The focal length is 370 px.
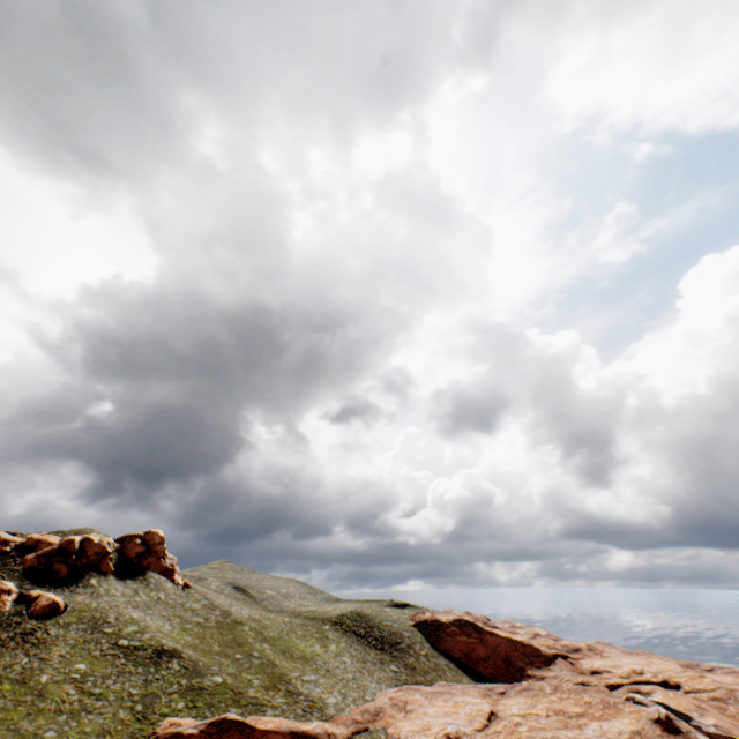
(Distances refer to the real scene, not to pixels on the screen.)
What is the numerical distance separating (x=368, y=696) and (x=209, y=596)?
34.1 metres

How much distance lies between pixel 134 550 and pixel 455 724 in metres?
57.2

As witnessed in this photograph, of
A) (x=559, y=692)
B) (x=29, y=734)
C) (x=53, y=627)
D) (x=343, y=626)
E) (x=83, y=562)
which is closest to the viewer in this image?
(x=29, y=734)

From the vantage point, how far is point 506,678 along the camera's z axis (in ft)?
205

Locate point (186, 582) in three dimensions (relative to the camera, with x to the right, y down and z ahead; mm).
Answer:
(-32907, 38305, 66438)

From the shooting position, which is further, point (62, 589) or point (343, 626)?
point (343, 626)

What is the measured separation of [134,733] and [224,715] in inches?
310

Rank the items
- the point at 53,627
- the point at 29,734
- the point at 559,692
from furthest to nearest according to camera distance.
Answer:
the point at 559,692
the point at 53,627
the point at 29,734

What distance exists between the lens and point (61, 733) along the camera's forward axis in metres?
31.8

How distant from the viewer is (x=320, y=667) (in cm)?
5250

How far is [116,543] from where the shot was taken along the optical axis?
6569 cm

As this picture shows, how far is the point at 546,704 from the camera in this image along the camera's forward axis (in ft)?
159

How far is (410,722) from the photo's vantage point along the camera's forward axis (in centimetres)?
4291

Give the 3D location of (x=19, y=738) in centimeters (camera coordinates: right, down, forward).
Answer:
(-2826, 2975, 2980)

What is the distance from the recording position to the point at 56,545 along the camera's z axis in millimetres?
55812

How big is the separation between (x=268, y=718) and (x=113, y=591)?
32.2 metres

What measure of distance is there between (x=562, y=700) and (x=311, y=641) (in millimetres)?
36790

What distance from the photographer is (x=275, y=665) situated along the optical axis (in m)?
50.0

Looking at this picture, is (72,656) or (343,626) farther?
(343,626)

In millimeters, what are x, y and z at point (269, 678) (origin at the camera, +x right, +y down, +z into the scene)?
(-12629, 39054, 46719)

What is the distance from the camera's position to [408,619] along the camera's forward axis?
2965 inches

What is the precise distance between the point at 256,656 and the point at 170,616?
15.2 metres

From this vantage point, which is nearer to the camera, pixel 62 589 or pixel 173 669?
pixel 173 669
